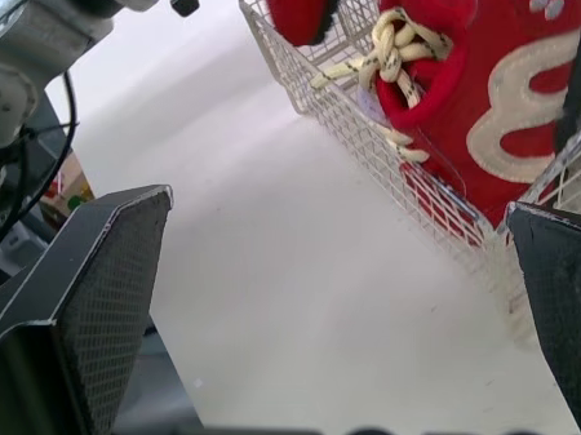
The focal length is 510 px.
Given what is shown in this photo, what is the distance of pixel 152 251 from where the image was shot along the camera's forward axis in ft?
0.302

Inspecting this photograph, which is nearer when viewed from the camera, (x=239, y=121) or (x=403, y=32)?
(x=403, y=32)

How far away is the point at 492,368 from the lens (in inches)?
9.13

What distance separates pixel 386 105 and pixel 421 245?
0.404ft

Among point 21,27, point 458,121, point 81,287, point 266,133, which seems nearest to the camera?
point 81,287

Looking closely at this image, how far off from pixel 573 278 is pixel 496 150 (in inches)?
4.34

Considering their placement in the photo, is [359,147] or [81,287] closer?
[81,287]

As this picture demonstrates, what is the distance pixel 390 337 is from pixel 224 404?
0.099m

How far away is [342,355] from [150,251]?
0.650ft

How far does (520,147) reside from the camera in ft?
0.588

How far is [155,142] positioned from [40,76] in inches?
6.40

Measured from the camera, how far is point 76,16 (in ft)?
0.928

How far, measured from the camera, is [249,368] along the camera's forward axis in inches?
11.37

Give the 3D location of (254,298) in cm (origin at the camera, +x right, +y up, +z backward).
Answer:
(-2.2, -5.0, -31.5)

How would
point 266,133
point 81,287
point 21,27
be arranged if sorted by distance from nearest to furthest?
point 81,287 → point 21,27 → point 266,133

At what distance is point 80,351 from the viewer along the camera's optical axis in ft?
0.214

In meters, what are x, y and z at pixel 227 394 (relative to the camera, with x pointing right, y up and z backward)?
(-0.035, -0.098, -0.286)

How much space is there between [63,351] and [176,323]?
0.906ft

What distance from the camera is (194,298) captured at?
334 millimetres

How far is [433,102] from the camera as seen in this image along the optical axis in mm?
163

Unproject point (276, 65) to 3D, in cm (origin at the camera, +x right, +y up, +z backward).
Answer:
(-1.1, 11.6, -38.1)

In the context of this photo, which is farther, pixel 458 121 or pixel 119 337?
pixel 458 121

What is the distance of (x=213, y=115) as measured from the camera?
0.445 meters
